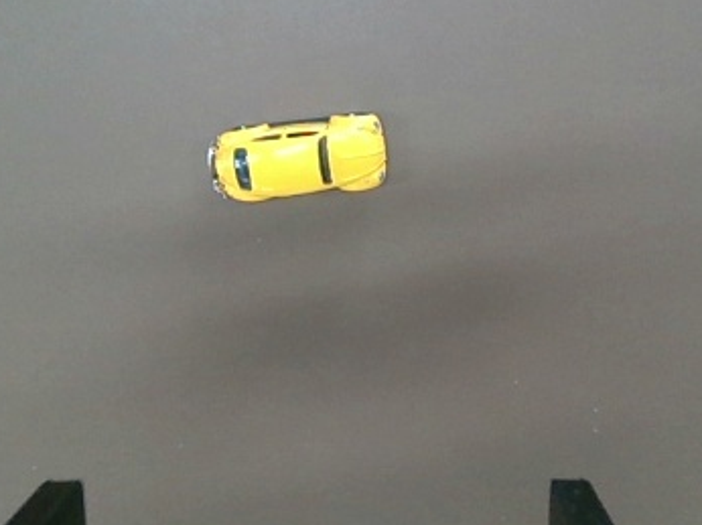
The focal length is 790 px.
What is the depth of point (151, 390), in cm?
53.2
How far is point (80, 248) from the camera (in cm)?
50.9
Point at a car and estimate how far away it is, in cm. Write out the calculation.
Pixel: (297, 157)
Endpoints: (210, 166), (386, 149)
Apparent size = sqrt((386 - 210)^2 + (166 - 149)^2) = 177 px
Physical size ≈ 10.8 cm
Distance from the camera = focal length * physical size / apparent size = 790 * 10.8 / 177 = 48.2 cm
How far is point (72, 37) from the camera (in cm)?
48.0
